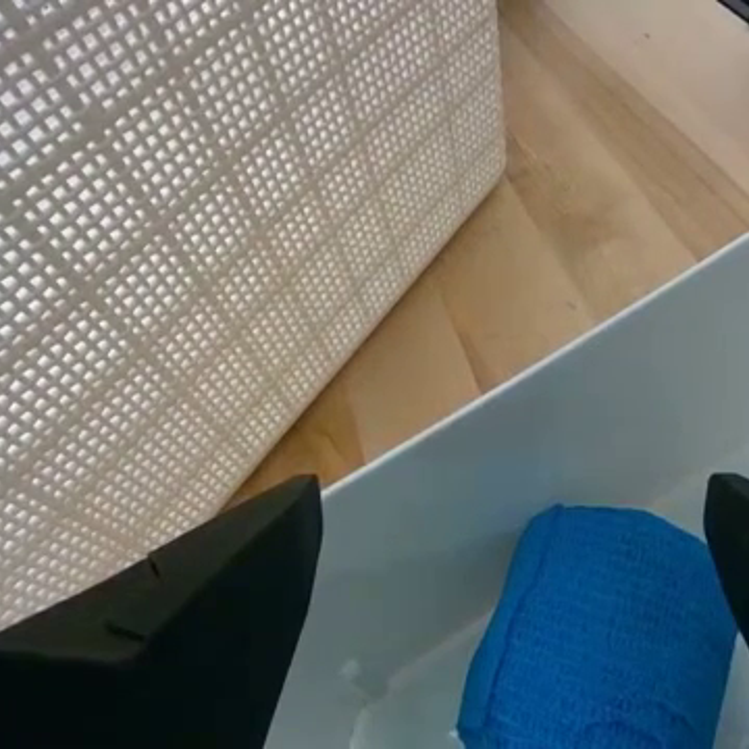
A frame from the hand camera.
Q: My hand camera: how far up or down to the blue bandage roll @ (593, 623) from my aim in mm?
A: 36 down
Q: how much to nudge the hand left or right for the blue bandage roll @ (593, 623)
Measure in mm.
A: 17 to the right
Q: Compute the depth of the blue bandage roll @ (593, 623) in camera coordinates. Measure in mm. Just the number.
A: 134
